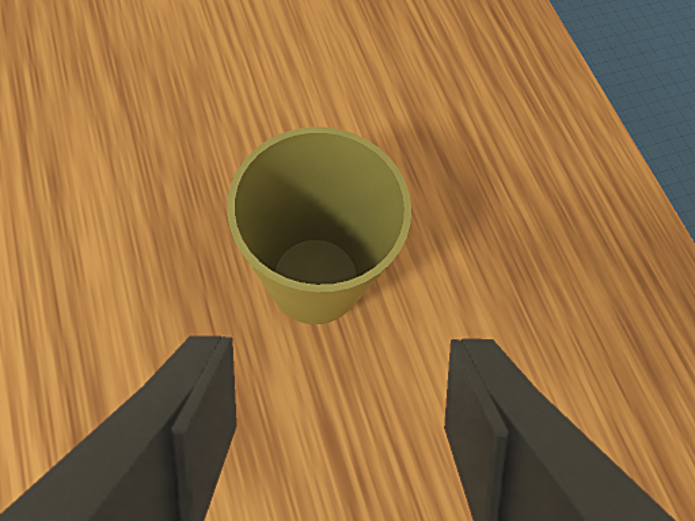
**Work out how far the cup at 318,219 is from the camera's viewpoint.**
In camera coordinates, the cup at 318,219 has a depth of 289 mm.

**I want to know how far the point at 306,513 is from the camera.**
In this image, the depth of the point at 306,513 is roughly 260 mm.

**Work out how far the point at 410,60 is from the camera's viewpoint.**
The distance between the lens and the point at 410,60 is 368 mm.

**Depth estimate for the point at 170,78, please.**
Measured from the camera, the point at 170,78 is 347 mm away.

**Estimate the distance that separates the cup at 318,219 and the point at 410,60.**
The 3D distance between the cup at 318,219 and the point at 410,60 comes to 153 mm.

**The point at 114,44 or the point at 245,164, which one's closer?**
Between the point at 245,164 and the point at 114,44, the one that comes first in depth is the point at 245,164.

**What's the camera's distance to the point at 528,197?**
The distance from the camera to the point at 528,197 comes out to 335 mm.

